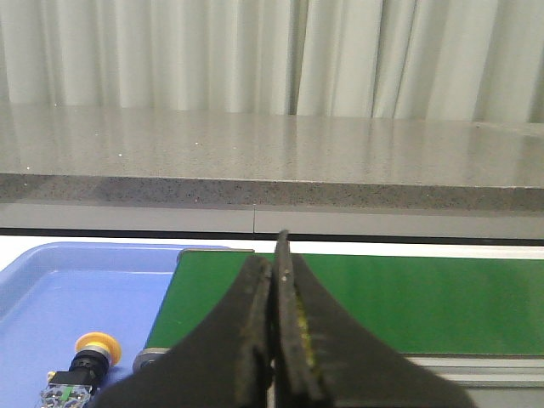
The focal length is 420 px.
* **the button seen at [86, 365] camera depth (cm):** 33.7
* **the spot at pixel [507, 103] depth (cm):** 118.6
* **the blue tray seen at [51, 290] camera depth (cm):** 47.7
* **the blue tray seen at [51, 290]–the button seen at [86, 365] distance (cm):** 17.5
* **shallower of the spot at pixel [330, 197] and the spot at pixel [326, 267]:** spot at pixel [326, 267]
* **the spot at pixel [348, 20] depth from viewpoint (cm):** 108.2
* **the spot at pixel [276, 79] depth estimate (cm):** 112.6
